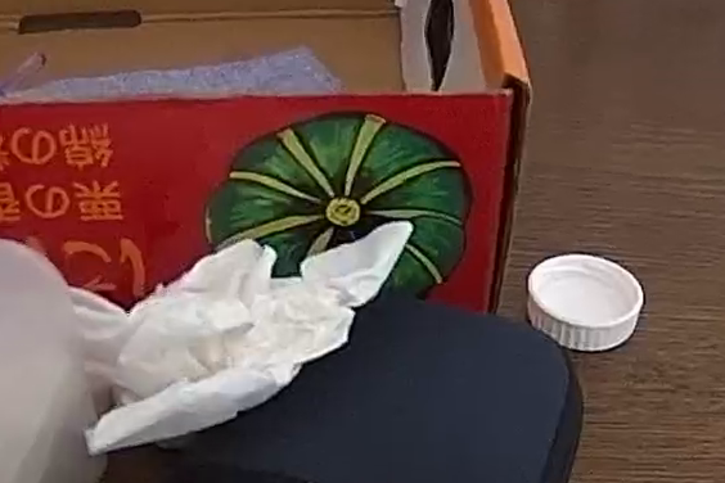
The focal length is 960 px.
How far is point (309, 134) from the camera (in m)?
0.201
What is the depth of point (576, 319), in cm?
23.7
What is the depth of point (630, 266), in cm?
27.1
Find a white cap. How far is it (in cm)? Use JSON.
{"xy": [581, 298], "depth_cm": 24.3}
